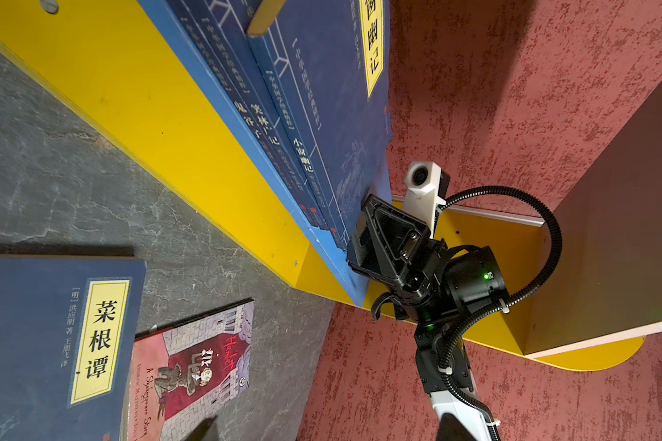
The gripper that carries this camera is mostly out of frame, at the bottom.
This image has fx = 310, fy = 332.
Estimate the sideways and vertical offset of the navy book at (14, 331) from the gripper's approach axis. Left: 19.8 centimeters, down: 4.1 centimeters
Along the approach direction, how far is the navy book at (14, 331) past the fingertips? 9.8 centimeters
